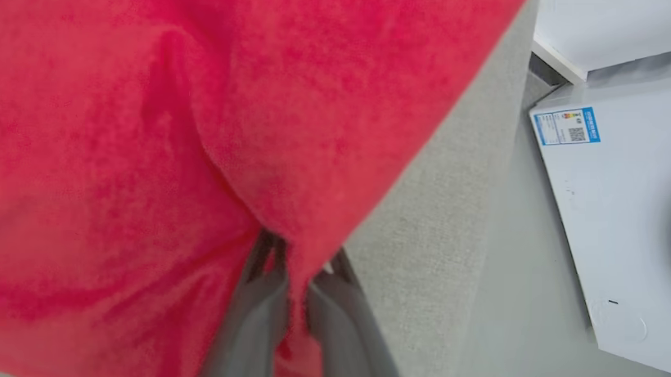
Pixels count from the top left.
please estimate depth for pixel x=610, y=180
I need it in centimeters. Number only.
76.8
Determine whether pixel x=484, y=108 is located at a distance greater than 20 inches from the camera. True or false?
false
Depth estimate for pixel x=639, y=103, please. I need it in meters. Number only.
0.698
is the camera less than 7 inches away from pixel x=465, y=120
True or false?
false
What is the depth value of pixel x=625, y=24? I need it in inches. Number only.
28.4
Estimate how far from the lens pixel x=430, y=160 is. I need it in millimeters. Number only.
236
